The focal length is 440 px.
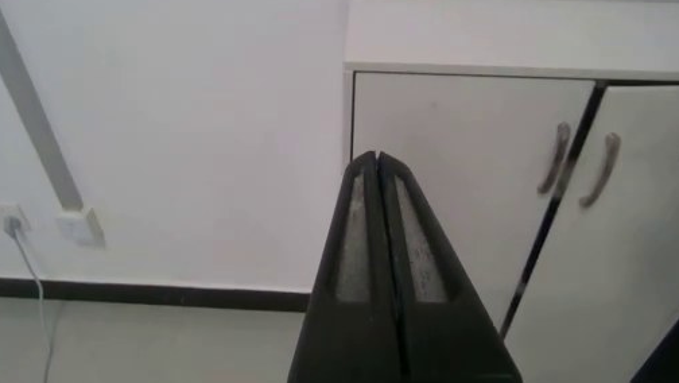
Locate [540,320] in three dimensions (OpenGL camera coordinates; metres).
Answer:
(0.271, -0.173, -0.599)

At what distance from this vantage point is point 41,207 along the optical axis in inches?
32.75

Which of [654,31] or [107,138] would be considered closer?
[654,31]

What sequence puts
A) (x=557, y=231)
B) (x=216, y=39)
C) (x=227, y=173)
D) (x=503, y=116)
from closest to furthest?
(x=503, y=116) < (x=557, y=231) < (x=216, y=39) < (x=227, y=173)

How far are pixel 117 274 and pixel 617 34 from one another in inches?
37.93

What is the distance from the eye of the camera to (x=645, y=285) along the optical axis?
0.544m

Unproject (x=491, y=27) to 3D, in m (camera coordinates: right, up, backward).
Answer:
(0.160, 0.174, -0.467)

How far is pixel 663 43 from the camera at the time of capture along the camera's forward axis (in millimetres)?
448

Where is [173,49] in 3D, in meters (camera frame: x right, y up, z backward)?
(-0.241, 0.206, -0.638)

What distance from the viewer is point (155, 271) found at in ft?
3.058

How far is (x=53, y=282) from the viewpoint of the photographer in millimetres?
955

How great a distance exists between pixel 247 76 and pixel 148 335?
0.612 meters

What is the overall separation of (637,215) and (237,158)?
57.1 centimetres

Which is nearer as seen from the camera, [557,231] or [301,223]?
[557,231]

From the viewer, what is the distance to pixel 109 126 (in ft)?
2.357

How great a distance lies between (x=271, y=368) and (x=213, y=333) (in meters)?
0.149

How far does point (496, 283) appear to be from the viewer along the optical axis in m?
0.567

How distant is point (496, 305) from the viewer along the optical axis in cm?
59.4

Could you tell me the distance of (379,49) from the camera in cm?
40.2

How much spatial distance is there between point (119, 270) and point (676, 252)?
0.956m

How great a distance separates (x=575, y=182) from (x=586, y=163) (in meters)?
0.024

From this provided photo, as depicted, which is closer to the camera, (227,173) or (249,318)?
(227,173)

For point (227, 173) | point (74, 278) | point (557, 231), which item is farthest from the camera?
point (74, 278)
